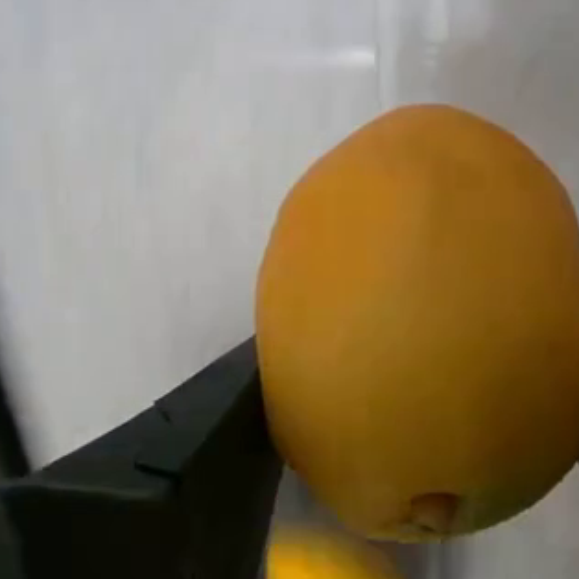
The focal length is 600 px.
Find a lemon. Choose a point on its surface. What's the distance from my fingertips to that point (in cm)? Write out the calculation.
Where the fingertips would meet: at (427, 367), depth ~ 11.0 cm
Lemon: at (426, 323), depth ~ 7.7 cm
Ahead = object depth - fingertip depth = 7.7 - 11.0 = -3.3 cm
Right of the fingertips ~ -0.3 cm
Down from the fingertips ~ -1.1 cm
Distance = sqrt(ahead**2 + right**2 + down**2) = sqrt((-3.3)**2 + (-0.3)**2 + (-1.1)**2) = 3.5 cm
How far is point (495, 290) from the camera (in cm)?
8.0
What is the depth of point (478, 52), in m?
0.206
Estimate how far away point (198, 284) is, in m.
0.274
